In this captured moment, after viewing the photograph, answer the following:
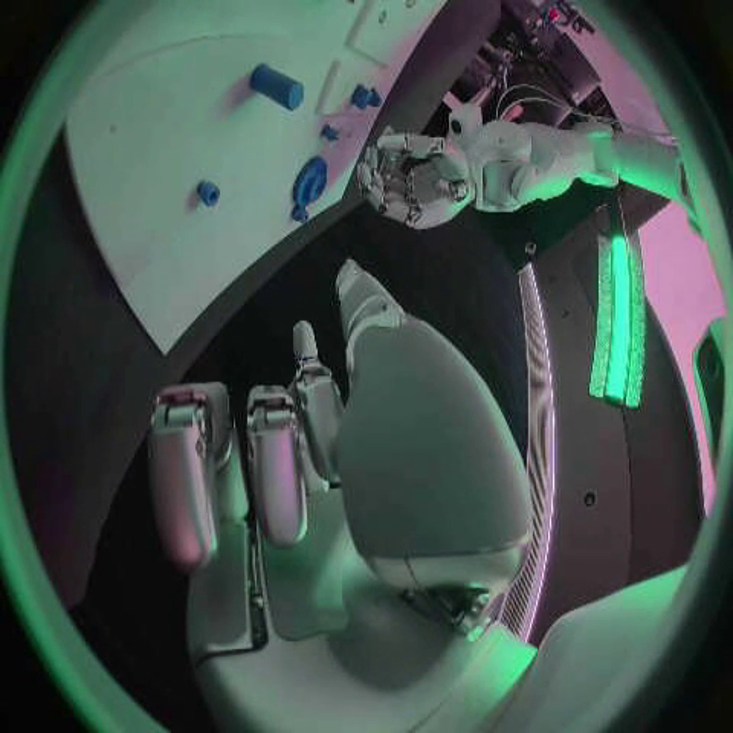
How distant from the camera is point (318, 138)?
0.611 feet

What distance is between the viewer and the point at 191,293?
17.0 cm

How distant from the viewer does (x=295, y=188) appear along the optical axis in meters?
0.22

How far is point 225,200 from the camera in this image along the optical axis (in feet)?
0.46

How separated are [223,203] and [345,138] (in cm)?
20.3

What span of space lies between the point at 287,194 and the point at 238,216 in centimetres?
8.0

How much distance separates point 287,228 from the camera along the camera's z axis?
10.91 inches

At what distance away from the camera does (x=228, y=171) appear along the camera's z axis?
119mm

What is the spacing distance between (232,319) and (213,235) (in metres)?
0.17

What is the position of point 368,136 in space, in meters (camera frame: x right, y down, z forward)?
(0.014, -0.329, 0.279)

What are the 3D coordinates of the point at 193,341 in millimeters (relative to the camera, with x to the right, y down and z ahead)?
(-232, -28, 228)

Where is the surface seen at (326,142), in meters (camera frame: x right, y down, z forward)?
(-0.046, -0.233, 0.204)

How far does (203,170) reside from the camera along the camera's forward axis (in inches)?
3.68

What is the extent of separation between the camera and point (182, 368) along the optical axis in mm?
231

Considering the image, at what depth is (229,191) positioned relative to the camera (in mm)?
137
